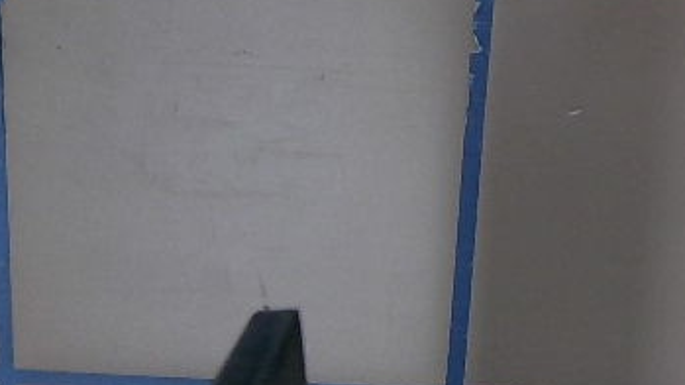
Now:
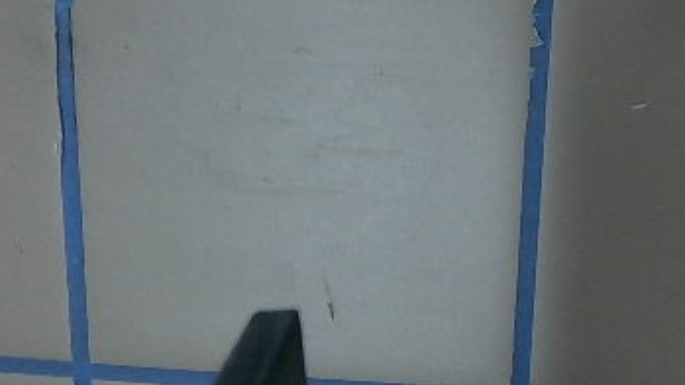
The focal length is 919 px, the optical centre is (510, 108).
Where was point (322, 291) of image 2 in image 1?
[258, 294]
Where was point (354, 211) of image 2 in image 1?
[292, 213]
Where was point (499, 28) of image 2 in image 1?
[440, 35]
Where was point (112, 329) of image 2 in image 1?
[39, 333]
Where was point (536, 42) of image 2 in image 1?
[476, 48]
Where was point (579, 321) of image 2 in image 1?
[513, 321]
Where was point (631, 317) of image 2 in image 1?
[563, 316]
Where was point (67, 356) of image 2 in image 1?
out of view
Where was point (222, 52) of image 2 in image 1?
[160, 53]
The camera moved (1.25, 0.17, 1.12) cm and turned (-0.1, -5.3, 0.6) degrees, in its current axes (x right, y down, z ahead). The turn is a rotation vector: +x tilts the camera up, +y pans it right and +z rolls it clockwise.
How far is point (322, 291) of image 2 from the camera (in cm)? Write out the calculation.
Match in image 1: (258, 294)
Lens distortion: small
Without the rotation = (258, 294) rotated by (0.1, 5.3, -0.6) degrees = (349, 291)
Shift in x = 349 - 322 = 27 px
Pixels from centre = 349 - 510 = -161 px
Depth = (focal length * move right - pixels from centre * move ahead) / shift = (919 * 1.25 - (-161) * 1.12) / 27 = (1148.75 - (-180.32)) / 27 = 1329.07 / 27 = 49.2 cm
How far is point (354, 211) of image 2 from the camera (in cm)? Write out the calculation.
Match in image 1: (292, 213)
Lens distortion: small
Without the rotation = (292, 213) rotated by (0.1, 5.3, -0.6) degrees = (381, 211)
Shift in x = 381 - 354 = 27 px
Pixels from centre = 381 - 510 = -129 px
Depth = (focal length * move right - pixels from centre * move ahead) / shift = (919 * 1.25 - (-129) * 1.12) / 27 = (1148.75 - (-144.48)) / 27 = 1293.23 / 27 = 47.9 cm
